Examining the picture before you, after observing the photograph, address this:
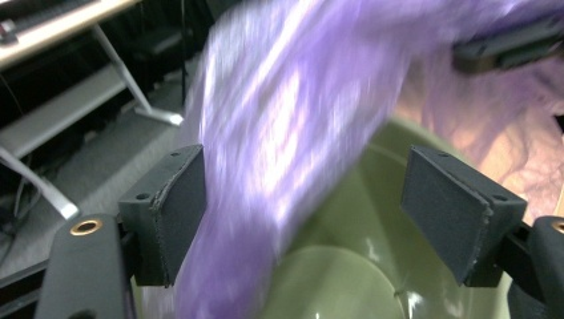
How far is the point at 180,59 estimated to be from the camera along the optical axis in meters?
2.146

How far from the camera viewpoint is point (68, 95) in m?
1.650

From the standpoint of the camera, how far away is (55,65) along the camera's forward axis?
64.41 inches

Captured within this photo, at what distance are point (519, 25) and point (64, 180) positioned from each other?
207.3 centimetres

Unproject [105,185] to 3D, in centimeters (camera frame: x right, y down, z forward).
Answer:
(-95.8, 14.6, 156.8)

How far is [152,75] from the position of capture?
209.1 centimetres

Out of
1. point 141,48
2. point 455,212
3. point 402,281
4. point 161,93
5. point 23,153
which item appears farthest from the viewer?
point 161,93

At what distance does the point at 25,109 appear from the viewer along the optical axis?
1.576 metres

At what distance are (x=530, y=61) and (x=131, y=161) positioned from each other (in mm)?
1829

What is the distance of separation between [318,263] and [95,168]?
5.834 feet

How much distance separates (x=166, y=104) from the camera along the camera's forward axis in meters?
2.029

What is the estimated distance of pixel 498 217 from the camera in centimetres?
6.2

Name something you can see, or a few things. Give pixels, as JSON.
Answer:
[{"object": "bag", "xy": [280, 133]}]

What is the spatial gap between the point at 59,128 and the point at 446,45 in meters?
1.977

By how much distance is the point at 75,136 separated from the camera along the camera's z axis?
72.61 inches

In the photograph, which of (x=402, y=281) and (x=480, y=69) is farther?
(x=402, y=281)

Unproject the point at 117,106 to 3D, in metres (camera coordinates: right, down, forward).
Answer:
(-1.159, -0.369, 2.036)

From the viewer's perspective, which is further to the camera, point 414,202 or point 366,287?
point 366,287
